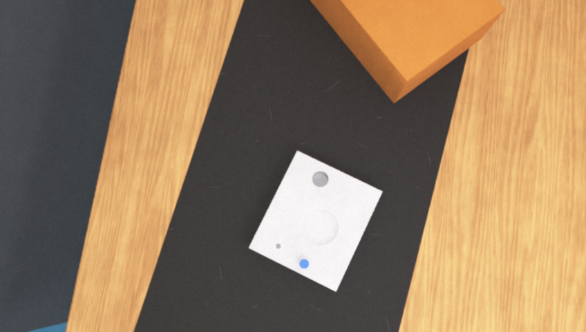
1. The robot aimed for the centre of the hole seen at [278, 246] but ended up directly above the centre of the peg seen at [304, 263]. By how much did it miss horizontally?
4.1 cm.
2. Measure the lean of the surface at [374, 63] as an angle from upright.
0 degrees.
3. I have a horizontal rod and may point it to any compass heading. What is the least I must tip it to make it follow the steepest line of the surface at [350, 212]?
0 degrees.
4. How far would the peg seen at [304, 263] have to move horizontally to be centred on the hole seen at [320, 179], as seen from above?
11.5 cm.
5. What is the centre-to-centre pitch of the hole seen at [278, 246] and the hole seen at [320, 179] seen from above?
10.6 cm.
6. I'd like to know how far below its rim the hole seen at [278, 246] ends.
0.9 cm.
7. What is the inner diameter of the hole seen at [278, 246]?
0.7 cm.
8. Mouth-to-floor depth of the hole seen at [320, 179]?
2.1 cm.
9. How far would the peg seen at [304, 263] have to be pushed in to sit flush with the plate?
0.9 cm.
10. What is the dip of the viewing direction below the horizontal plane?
80 degrees.
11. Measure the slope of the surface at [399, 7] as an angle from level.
0 degrees.
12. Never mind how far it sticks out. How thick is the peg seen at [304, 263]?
1.3 cm.
